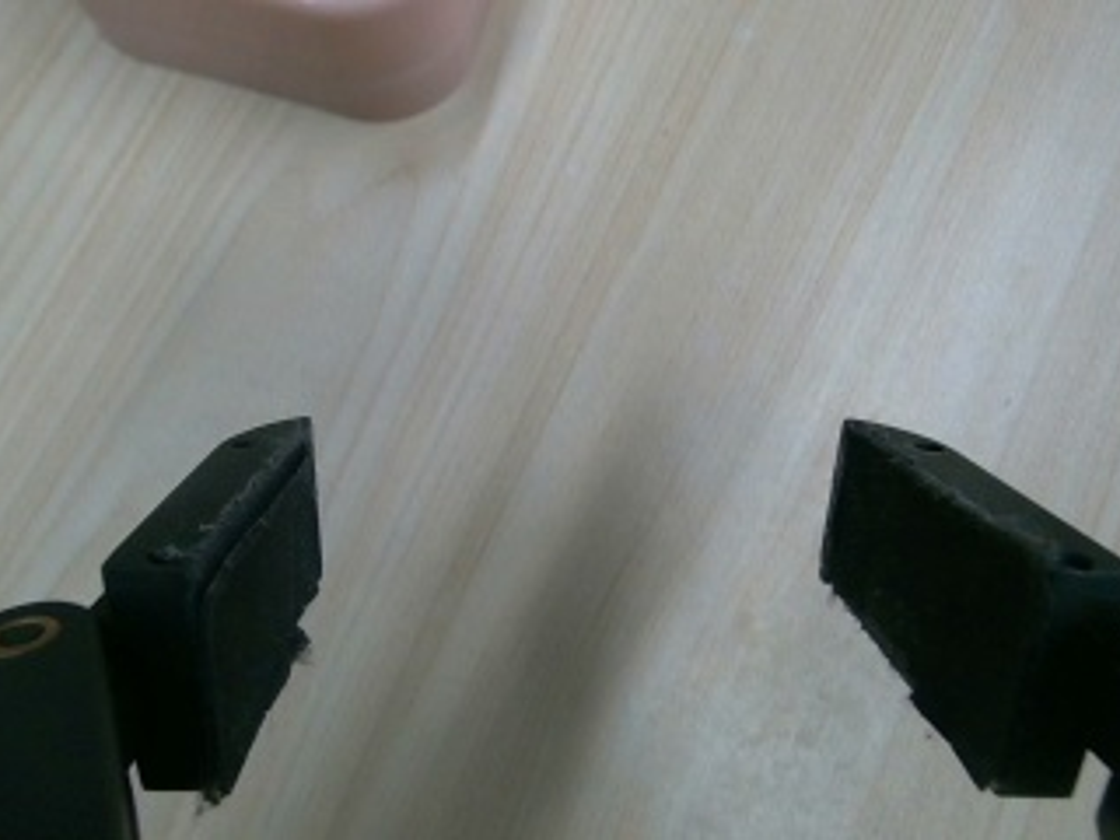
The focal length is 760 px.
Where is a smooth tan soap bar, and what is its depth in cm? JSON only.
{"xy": [365, 61], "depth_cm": 14.0}
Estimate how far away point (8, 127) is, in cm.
16.1
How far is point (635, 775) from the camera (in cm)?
14.1
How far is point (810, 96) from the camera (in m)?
0.159
